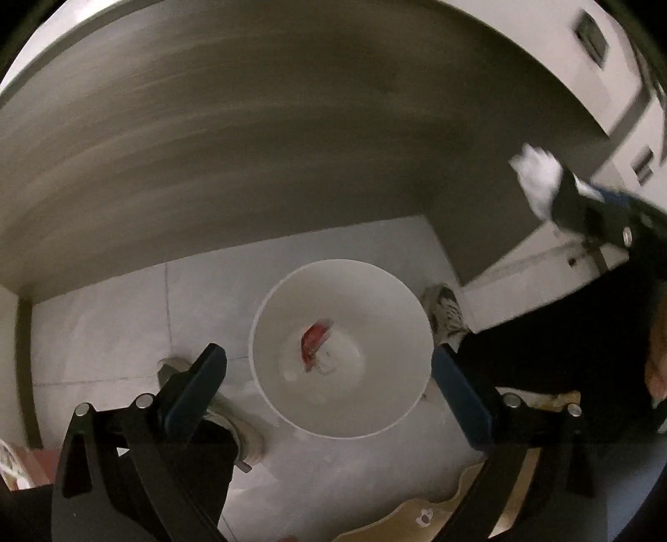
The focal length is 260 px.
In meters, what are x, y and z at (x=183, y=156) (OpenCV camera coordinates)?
(-0.244, -0.200, 0.342)

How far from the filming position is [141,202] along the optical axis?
38.2cm

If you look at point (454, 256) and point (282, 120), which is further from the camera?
point (454, 256)

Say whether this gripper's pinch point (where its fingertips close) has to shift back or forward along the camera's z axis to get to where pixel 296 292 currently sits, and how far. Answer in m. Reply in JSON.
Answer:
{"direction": "forward", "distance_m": 0.250}

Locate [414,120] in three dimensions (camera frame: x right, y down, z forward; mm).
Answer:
(160, -304, 413)

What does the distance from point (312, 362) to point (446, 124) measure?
1.889ft

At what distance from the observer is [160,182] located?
0.365 m

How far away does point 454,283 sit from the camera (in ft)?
2.306

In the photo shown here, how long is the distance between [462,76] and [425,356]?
19.37 inches

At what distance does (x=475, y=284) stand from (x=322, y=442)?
622 mm

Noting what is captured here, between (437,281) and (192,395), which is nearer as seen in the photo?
(192,395)

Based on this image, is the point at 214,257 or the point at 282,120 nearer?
the point at 282,120

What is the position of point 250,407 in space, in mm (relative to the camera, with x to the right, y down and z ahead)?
(-176, 281, 491)

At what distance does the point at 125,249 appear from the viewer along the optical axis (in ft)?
1.550

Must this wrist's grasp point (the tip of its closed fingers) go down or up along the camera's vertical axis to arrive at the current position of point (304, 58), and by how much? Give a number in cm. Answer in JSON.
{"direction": "up", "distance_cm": 33.4}

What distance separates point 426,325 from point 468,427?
28.8 centimetres

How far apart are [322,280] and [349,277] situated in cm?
4.2

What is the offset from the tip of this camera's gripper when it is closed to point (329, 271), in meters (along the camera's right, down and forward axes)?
(-0.002, -0.044, 0.240)

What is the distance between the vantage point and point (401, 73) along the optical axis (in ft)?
1.004

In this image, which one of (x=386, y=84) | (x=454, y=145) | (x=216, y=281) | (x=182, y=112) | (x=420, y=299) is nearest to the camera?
(x=182, y=112)

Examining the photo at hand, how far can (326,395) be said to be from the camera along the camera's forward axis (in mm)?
499

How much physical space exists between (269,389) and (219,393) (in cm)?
26.7

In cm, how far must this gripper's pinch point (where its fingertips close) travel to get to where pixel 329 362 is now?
41.4

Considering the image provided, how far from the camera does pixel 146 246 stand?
49.8 cm

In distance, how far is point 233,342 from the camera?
1.779 ft

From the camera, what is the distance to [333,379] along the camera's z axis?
51.2 centimetres

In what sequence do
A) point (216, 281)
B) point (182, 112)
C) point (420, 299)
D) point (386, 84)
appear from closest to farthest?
point (182, 112) → point (386, 84) → point (216, 281) → point (420, 299)
